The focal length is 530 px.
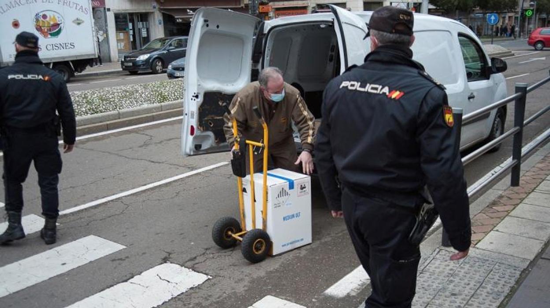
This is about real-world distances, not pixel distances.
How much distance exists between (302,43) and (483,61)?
2.62 metres

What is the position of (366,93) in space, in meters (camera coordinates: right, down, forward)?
(0.43, -0.29, 2.53)

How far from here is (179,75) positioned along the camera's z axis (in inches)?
729

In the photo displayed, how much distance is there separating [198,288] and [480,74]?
503 cm

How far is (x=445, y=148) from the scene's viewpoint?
237 centimetres

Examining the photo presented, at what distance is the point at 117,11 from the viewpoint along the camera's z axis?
32.3 metres

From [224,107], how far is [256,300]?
7.41ft

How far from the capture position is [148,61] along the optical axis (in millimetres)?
23938

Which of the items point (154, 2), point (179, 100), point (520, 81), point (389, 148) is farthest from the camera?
point (154, 2)

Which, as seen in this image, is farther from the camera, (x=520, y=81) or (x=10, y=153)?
(x=520, y=81)

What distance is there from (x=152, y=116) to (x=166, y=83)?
2.98 metres

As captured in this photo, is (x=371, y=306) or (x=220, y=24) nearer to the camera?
(x=371, y=306)

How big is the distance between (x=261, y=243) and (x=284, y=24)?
259cm

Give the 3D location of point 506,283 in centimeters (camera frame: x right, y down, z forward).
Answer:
(165, 92, 381)

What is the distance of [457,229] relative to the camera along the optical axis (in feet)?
8.16

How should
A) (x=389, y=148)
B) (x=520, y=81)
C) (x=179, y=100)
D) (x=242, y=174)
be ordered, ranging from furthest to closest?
(x=520, y=81), (x=179, y=100), (x=242, y=174), (x=389, y=148)

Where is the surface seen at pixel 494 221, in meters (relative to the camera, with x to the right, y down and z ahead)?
(2.05, 0.63, 5.00)

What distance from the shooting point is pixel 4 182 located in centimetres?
528

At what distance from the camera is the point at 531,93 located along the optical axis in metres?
14.1

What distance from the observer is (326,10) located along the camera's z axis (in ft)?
18.2

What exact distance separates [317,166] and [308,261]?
1940 millimetres

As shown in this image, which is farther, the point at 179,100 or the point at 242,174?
the point at 179,100

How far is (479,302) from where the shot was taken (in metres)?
3.57
